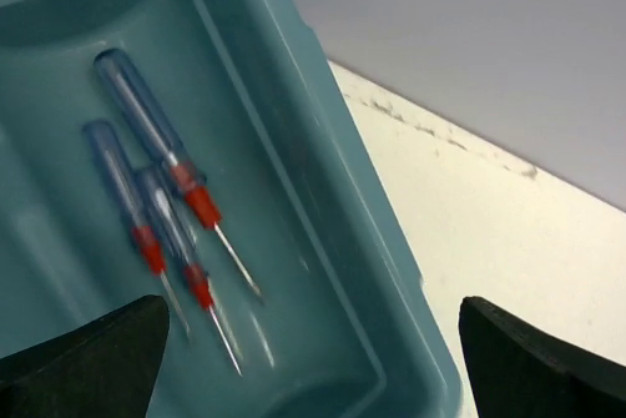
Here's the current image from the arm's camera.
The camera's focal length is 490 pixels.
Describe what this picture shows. Screwdrivers with clear bluish handles and red collars lie in a teal plastic bin on an off-white surface, with two dark gripper fingers at the bottom edge of the view.
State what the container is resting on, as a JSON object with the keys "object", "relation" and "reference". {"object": "teal container", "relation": "on", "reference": "off-white surface"}
what depth is the teal tray located at <359, 271> at
(Unit: millimeters) ~251mm.
does the gripper's pointing line pass within 50mm of the teal tray located at <359, 271> No.
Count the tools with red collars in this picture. There are three of them.
